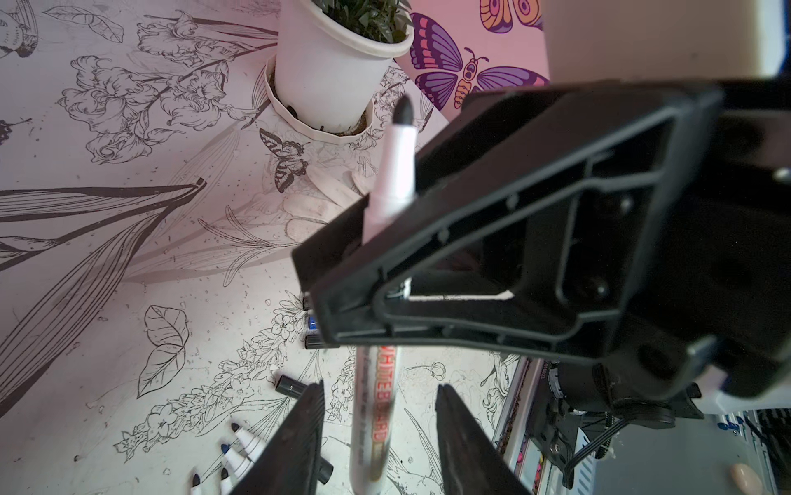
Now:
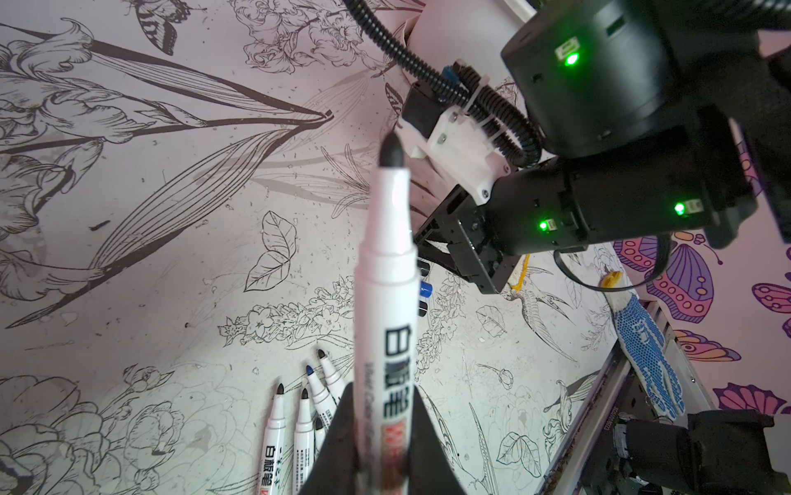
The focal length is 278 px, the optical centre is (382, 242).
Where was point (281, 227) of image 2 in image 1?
[167, 317]
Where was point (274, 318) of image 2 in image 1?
[177, 411]
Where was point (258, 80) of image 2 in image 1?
[110, 174]
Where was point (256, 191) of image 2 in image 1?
[131, 290]
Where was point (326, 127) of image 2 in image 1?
[199, 197]
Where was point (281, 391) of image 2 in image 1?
[197, 482]
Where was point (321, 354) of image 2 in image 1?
[235, 427]
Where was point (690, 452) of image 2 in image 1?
[602, 376]
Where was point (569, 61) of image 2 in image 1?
moved
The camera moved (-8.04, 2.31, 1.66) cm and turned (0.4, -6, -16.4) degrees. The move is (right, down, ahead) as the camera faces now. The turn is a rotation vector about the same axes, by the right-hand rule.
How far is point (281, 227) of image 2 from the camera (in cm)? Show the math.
Same point in image 1: (167, 317)
Lens distortion: small
With the camera's turn undone = (167, 317) rotated by (-0.4, 6, 16.4) degrees = (198, 258)
Disparity in x = 198 − 281 = -83 px
Pixels from centre = 198 − 382 = -184 px
Depth = (focal length × move right − pixels from centre × move ahead) ÷ disparity = (278 × (-8.04) − (-184) × 1.66) ÷ (-83) = (-2235.12 − (-305.44)) ÷ (-83) = -1929.68 ÷ (-83) = 23.2 cm
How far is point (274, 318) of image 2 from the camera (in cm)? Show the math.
Same point in image 1: (177, 411)
Lens distortion: small, but non-square pixels can throw off triangulation
Depth by eye ≈ 21.4 cm
